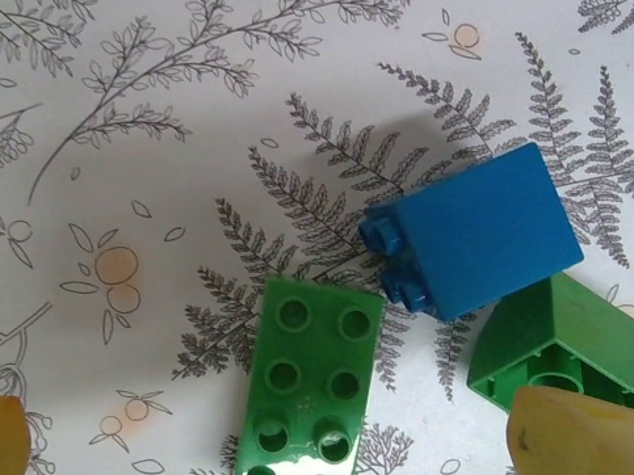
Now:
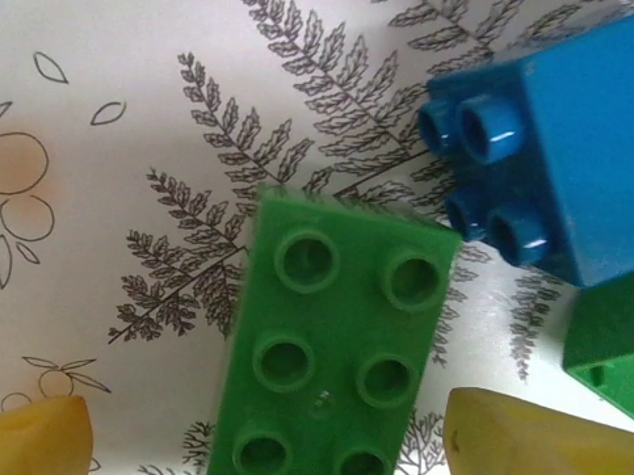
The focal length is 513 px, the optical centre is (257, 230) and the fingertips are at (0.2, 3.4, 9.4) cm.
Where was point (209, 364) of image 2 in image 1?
[237, 393]
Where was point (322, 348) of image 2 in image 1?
[305, 367]
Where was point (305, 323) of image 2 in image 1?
[294, 352]
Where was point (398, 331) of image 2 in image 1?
[349, 355]
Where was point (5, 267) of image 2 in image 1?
[108, 330]
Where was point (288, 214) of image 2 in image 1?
[282, 288]
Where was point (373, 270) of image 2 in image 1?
[332, 319]
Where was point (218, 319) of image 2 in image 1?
[242, 361]
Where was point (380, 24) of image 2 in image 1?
[333, 177]
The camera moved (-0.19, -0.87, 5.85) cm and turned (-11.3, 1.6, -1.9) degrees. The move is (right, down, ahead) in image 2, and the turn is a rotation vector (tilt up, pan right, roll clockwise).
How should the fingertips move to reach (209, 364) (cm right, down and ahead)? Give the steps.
Match in image 1: (237, 393)
Lens distortion: small
With the camera's turn undone = (237, 393) rotated by (11.3, -1.6, 1.9) degrees = (220, 286)
Shift in y = 286 − 364 = -78 px
Pixels from centre = 286 − 230 = 56 px
Depth = (focal length × move down − pixels from centre × move ahead) / shift = (513 × (-0.87) − 56 × 5.85) / (-78) = (-446.31 − 327.6) / (-78) = -773.91 / (-78) = 9.9 cm
Right of the camera = (x − centre x) × depth / focal length = (209 − 257) × 9.9 / 513 = -0.9 cm
Down from the camera = (y − centre y) × depth / focal length = (364 − 230) × 9.9 / 513 = 2.6 cm
From the fingertips = (right, down, depth) − fingertips = (-0.9, 2.6, 9.9) − (0.2, 3.4, 9.4) = (-1.1, -0.8, 0.5) cm
Between the fingers? maybe
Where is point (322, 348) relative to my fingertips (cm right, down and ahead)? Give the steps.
Match in image 1: (305, 367)
Lens distortion: small
With the camera's turn undone = (305, 367) rotated by (11.3, -1.6, 1.9) degrees = (286, 264)
Shift in y = 264 − 348 = -84 px
Pixels from centre = 264 − 230 = 34 px
Depth = (focal length × move down − pixels from centre × move ahead) / shift = (513 × (-0.87) − 34 × 5.85) / (-84) = (-446.31 − 198.9) / (-84) = -645.21 / (-84) = 7.7 cm
Right of the camera = (x − centre x) × depth / focal length = (322 − 257) × 7.7 / 513 = 1.0 cm
Down from the camera = (y − centre y) × depth / focal length = (348 − 230) × 7.7 / 513 = 1.8 cm
From the fingertips = (right, down, depth) − fingertips = (1.0, 1.8, 7.7) − (0.2, 3.4, 9.4) = (0.8, -1.6, -1.7) cm
Between the fingers? no
